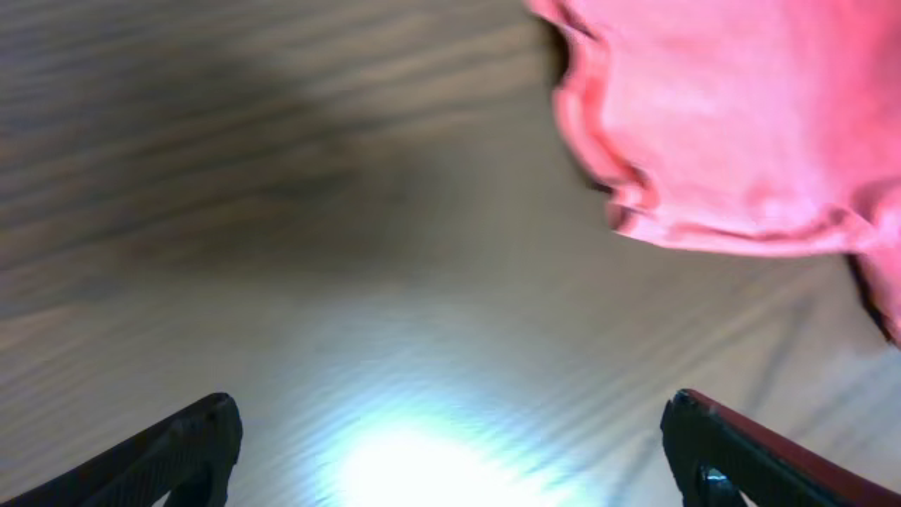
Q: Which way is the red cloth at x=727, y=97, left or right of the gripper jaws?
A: right
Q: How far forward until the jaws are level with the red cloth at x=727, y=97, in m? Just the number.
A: 0.204
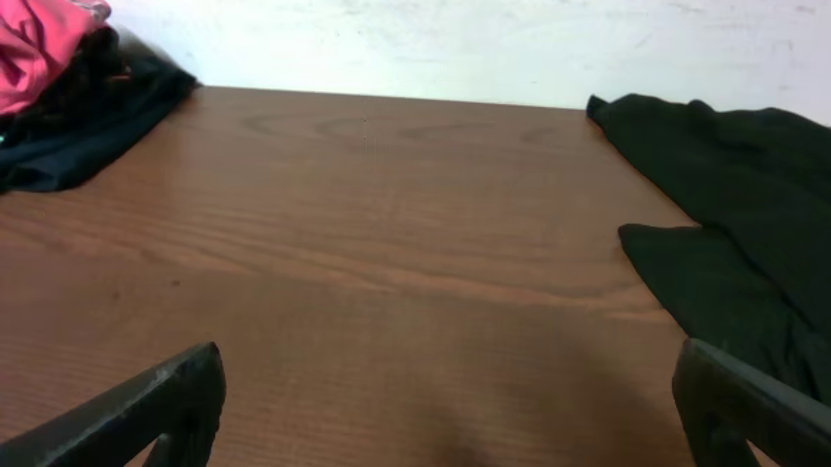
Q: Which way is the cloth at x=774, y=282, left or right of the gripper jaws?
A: right
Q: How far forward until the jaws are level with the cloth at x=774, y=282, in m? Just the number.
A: 0.196
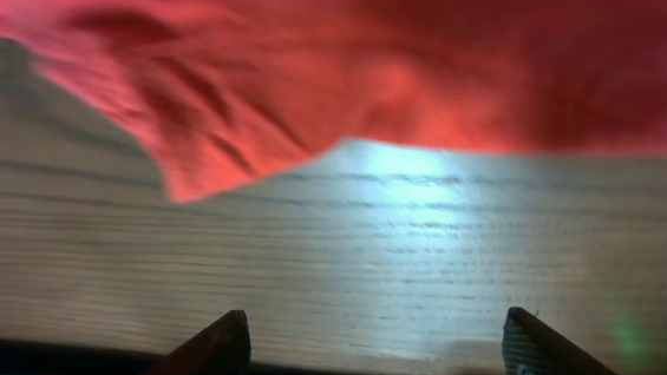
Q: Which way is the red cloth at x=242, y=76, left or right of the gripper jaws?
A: left
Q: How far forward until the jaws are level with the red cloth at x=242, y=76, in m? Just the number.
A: 0.037
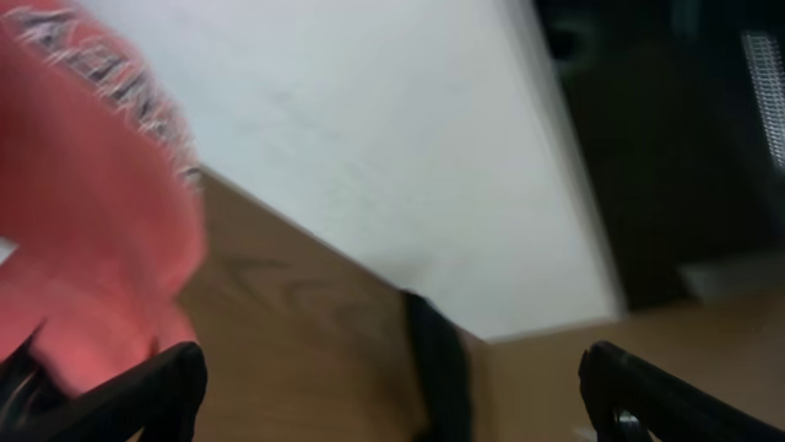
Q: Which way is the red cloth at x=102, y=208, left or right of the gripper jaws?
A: left
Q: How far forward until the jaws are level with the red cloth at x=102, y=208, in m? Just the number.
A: 0.112
